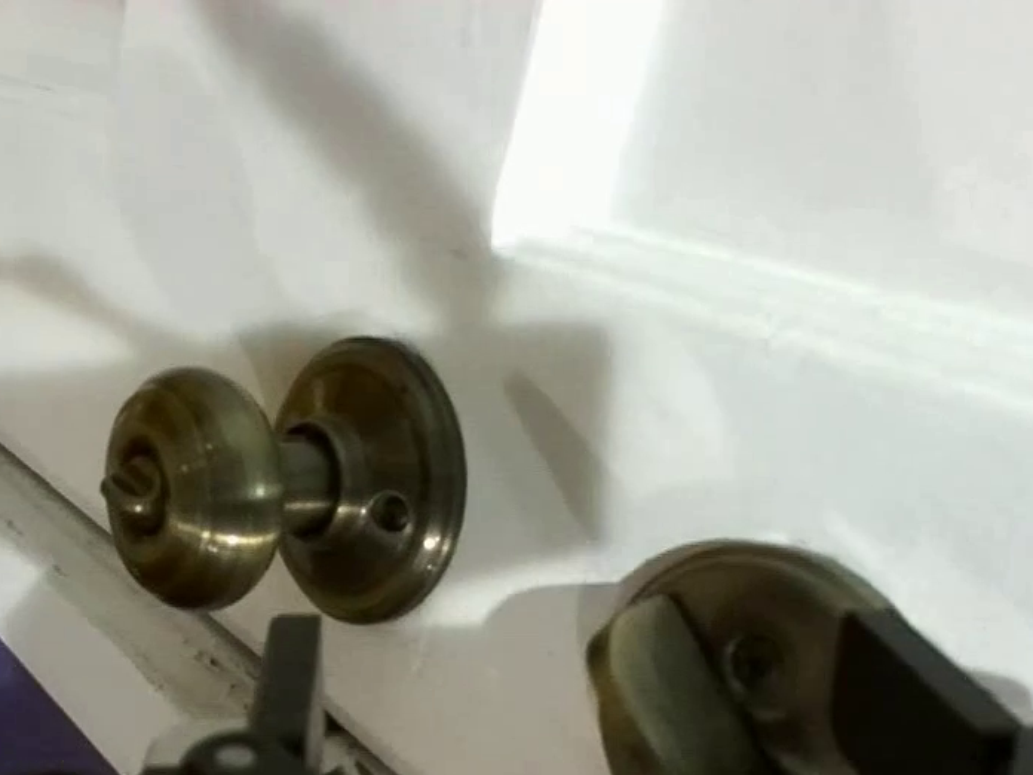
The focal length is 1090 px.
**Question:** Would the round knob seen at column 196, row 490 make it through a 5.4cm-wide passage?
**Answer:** Yes

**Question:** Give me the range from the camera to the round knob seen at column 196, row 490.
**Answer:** ~21.7cm

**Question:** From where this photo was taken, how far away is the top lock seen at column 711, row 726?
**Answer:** ~17.9cm

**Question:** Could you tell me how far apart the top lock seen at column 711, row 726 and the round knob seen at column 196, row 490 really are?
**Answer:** ~10.7cm

